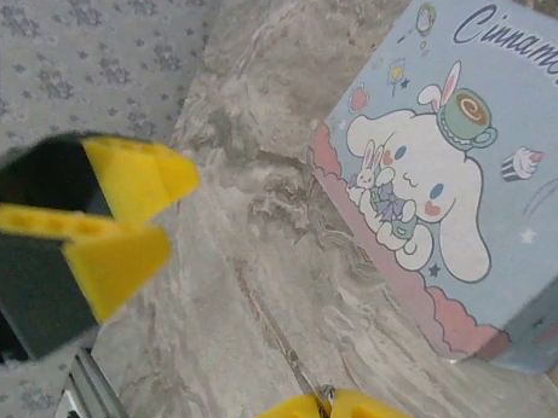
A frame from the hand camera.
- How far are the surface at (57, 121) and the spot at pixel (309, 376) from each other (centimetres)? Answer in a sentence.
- Taking depth into account, the surface at (57, 121) and the spot at pixel (309, 376) are 56.4cm apart.
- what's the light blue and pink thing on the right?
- a Cinnamoroll box
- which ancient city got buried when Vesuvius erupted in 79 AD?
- Pompeii
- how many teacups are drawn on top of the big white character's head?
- one
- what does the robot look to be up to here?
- probably reaching for a cartoon box
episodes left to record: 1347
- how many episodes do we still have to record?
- 1347 episodes
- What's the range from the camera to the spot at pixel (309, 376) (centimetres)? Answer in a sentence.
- Looking through the camera, the spot at pixel (309, 376) is about 33.8cm away.
